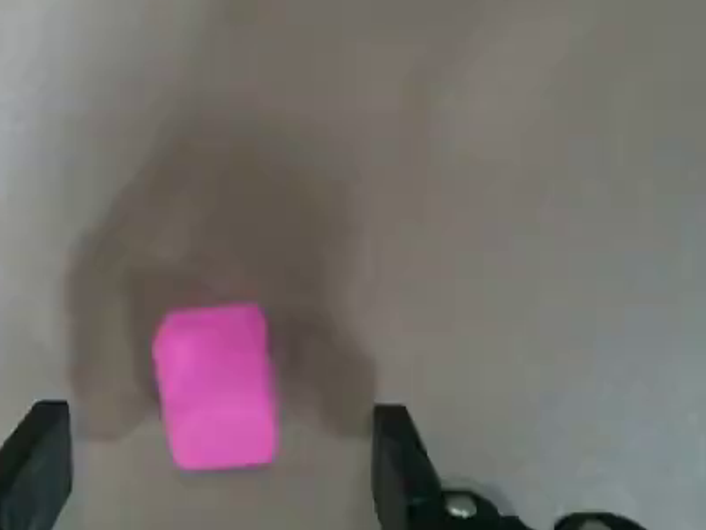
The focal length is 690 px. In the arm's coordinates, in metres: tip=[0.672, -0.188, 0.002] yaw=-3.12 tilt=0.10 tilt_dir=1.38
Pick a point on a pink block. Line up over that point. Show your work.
Pink block: pixel (216, 387)
Where the gripper would land: (224, 426)
Error right in the image ≈ -0.001 m
Error up in the image ≈ 0.016 m
Image right, in the arm's axes = (cos(yaw), sin(yaw)) = (cos(-3.12), sin(-3.12)) = (-1.000, -0.022)
Image up, in the arm's axes = (-sin(yaw), cos(yaw)) = (0.022, -1.000)
Move = error right · image right + error up · image up = -0.001 · (-1.000, -0.022) + 0.016 · (0.022, -1.000) = (0.001, -0.016) m
Goal = tip + move = (0.672, -0.188) + (0.001, -0.016) = (0.673, -0.204) m
Distance to move = √(0.001² + (-0.016)²) = 0.016 m
Lined up to begin with (within 0.02 m)? 0.016 < 0.02, so yes
